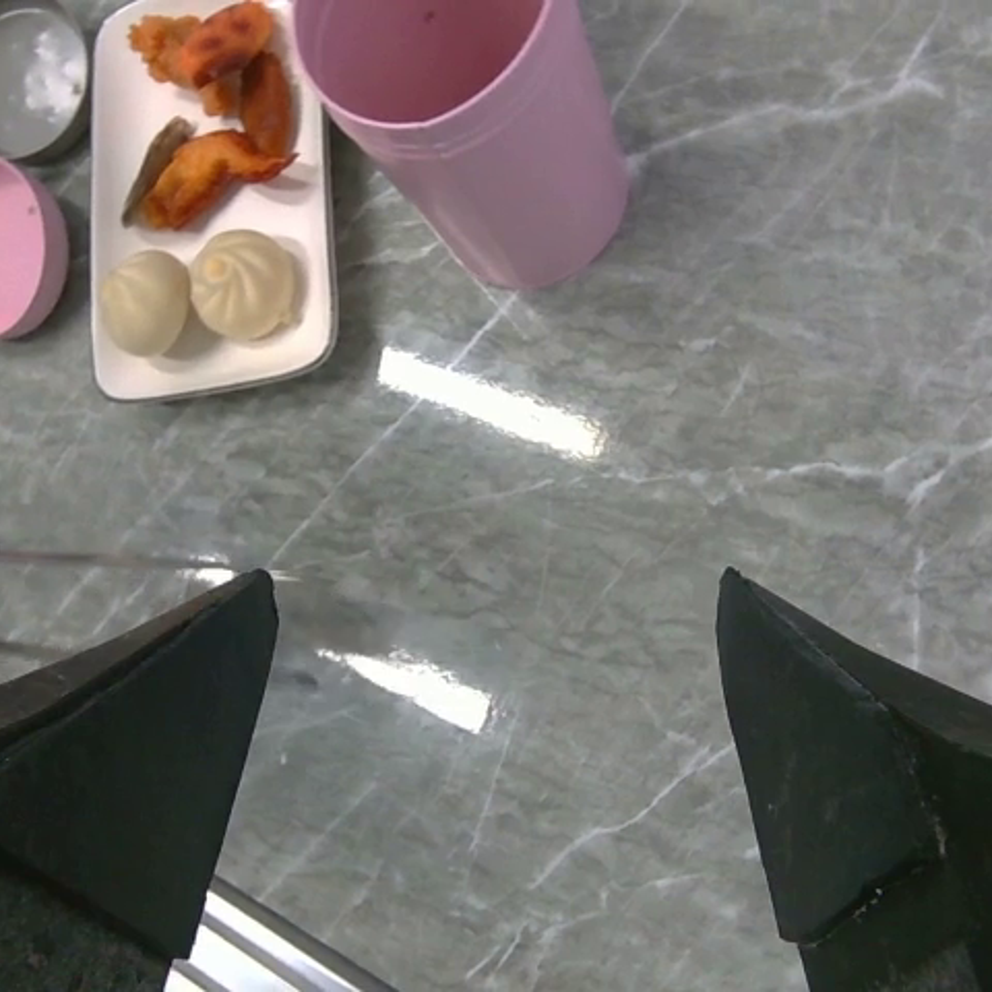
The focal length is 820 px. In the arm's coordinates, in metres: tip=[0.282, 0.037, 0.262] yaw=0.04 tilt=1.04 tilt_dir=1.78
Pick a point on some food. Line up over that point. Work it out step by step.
Food: pixel (205, 166)
Going straight down, the gripper lands at: (658, 603)
Error right in the picture ≈ -0.246 m
Error up in the picture ≈ 0.245 m
Picture right, in the arm's axes = (cos(yaw), sin(yaw)) = (cos(0.04), sin(0.04)) = (0.999, 0.040)
Picture up, in the arm's axes = (-sin(yaw), cos(yaw)) = (-0.040, 0.999)
Move = error right × picture right + error up × picture up = -0.246 × (0.999, 0.040) + 0.245 × (-0.040, 0.999) = (-0.256, 0.235) m
New position = tip + move = (0.282, 0.037) + (-0.256, 0.235) = (0.026, 0.272) m
Distance to move = √((-0.256)² + 0.235²) = 0.348 m
Lined up already (within 0.02 m)? 0.348 ≥ 0.02, so no
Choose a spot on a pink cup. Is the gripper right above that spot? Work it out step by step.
Pink cup: pixel (463, 125)
Going straight down, the gripper lands at: (658, 603)
Error right in the picture ≈ -0.045 m
Error up in the picture ≈ 0.164 m
Picture right, in the arm's axes = (cos(yaw), sin(yaw)) = (cos(0.04), sin(0.04)) = (0.999, 0.040)
Picture up, in the arm's axes = (-sin(yaw), cos(yaw)) = (-0.040, 0.999)
Move = error right × picture right + error up × picture up = -0.045 × (0.999, 0.040) + 0.164 × (-0.040, 0.999) = (-0.052, 0.162) m
New position = tip + move = (0.282, 0.037) + (-0.052, 0.162) = (0.230, 0.199) m
Distance to move = √((-0.052)² + 0.162²) = 0.170 m
Lined up (within 0.02 m)? 0.170 ≥ 0.02, so no
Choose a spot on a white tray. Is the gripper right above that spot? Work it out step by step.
White tray: pixel (207, 381)
Going straight down, the gripper lands at: (658, 603)
Error right in the picture ≈ -0.242 m
Error up in the picture ≈ 0.121 m
Picture right, in the arm's axes = (cos(yaw), sin(yaw)) = (cos(0.04), sin(0.04)) = (0.999, 0.040)
Picture up, in the arm's axes = (-sin(yaw), cos(yaw)) = (-0.040, 0.999)
Move = error right × picture right + error up × picture up = -0.242 × (0.999, 0.040) + 0.121 × (-0.040, 0.999) = (-0.247, 0.111) m
New position = tip + move = (0.282, 0.037) + (-0.247, 0.111) = (0.035, 0.148) m
Distance to move = √((-0.247)² + 0.111²) = 0.271 m
Lined up (within 0.02 m)? 0.271 ≥ 0.02, so no
